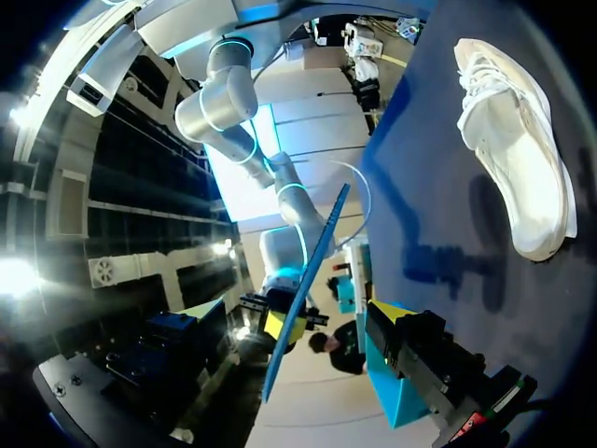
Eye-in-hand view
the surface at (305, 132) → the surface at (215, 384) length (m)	5.82
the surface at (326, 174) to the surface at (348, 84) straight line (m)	1.47
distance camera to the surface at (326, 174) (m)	2.23
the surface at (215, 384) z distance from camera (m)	3.60
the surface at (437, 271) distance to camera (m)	0.39
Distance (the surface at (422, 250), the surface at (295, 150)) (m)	2.03
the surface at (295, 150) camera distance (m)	2.20
